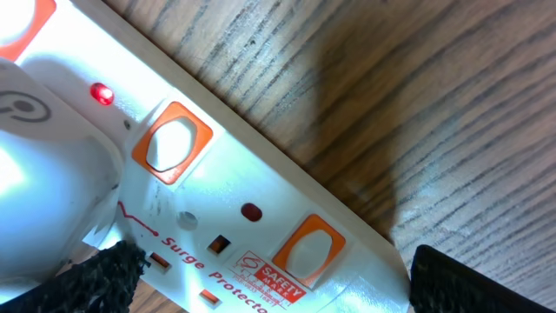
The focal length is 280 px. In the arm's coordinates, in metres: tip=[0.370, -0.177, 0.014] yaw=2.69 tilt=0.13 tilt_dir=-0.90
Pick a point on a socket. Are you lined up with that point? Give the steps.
Socket: pixel (260, 216)
Spot straight below the gripper: (275, 259)
Error right in the image ≈ -0.004 m
Error up in the image ≈ 0.018 m
Image right, in the arm's axes = (cos(yaw), sin(yaw)) = (cos(2.69), sin(2.69)) = (-0.900, 0.436)
Image up, in the arm's axes = (-sin(yaw), cos(yaw)) = (-0.436, -0.900)
Move = error right × image right + error up × image up = -0.004 × (-0.900, 0.436) + 0.018 × (-0.436, -0.900) = (-0.004, -0.018) m
Target = tip + move = (0.370, -0.177) + (-0.004, -0.018) = (0.366, -0.195) m
Length of the move = √((-0.004)² + (-0.018)²) = 0.018 m
Lined up (within 0.02 m)? 0.018 < 0.02, so yes
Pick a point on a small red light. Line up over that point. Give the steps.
Small red light: pixel (102, 92)
Spot straight below the gripper: (275, 259)
Error right in the image ≈ -0.049 m
Error up in the image ≈ 0.054 m
Image right, in the arm's axes = (cos(yaw), sin(yaw)) = (cos(2.69), sin(2.69)) = (-0.900, 0.436)
Image up, in the arm's axes = (-sin(yaw), cos(yaw)) = (-0.436, -0.900)
Move = error right × image right + error up × image up = -0.049 × (-0.900, 0.436) + 0.054 × (-0.436, -0.900) = (0.021, -0.070) m
Target = tip + move = (0.370, -0.177) + (0.021, -0.070) = (0.391, -0.247) m
Length of the move = √(0.021² + (-0.070)²) = 0.073 m
Lined up to begin with (within 0.02 m)? 0.073 ≥ 0.02, so no
